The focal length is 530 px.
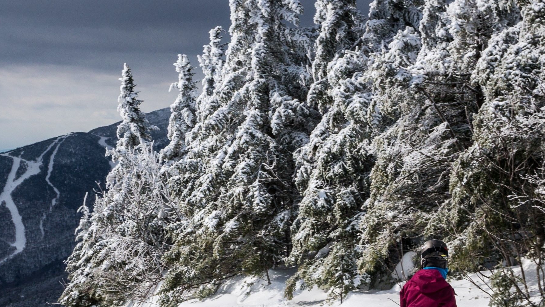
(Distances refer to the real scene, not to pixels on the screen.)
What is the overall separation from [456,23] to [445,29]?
1.10m

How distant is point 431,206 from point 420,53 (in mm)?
4258

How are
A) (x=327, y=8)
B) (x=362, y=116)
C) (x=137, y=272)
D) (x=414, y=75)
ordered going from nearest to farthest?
(x=414, y=75) < (x=362, y=116) < (x=327, y=8) < (x=137, y=272)

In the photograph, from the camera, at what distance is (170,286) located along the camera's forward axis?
2163 cm

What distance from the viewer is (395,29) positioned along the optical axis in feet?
64.1

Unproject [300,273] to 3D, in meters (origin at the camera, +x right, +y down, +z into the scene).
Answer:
(0.89, 3.94, 17.09)

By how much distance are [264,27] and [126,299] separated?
575 inches

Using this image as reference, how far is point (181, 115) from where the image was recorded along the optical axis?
97.8ft

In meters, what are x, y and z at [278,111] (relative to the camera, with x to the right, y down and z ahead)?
(0.18, -1.48, 19.40)

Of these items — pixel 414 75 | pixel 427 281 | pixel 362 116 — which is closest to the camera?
pixel 427 281

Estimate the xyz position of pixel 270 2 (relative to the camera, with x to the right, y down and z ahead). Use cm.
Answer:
(-12, -563, 2054)

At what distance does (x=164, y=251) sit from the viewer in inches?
1001

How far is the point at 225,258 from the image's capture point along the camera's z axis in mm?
20429

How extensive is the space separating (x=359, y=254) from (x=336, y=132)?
4.01 meters

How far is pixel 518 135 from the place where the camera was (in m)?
10.9

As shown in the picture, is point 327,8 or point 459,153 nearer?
point 459,153

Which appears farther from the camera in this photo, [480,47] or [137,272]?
[137,272]

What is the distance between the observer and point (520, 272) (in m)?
13.9

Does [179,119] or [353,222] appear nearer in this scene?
[353,222]

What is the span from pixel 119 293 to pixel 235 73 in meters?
12.6

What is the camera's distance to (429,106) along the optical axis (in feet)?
45.4

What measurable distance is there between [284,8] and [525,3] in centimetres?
983

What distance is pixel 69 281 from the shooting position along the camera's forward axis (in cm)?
2800
